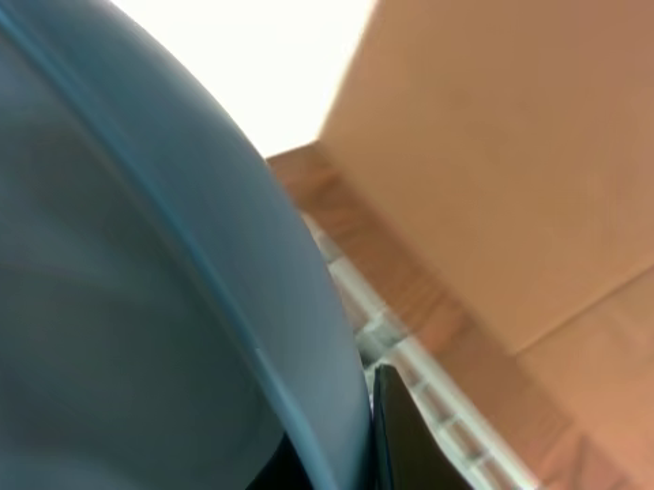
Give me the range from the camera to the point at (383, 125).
Approximately 56.4 cm.
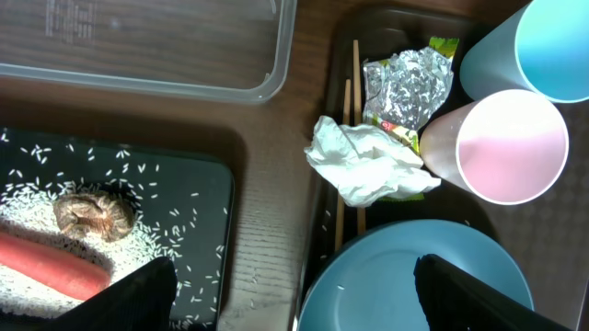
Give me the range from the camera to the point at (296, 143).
Approximately 27.9 cm.
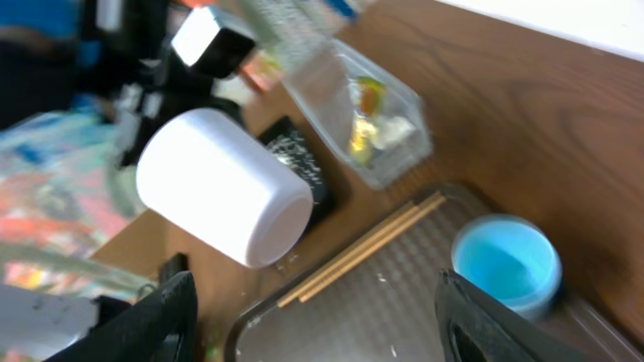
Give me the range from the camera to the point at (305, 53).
Approximately 86.9 cm.
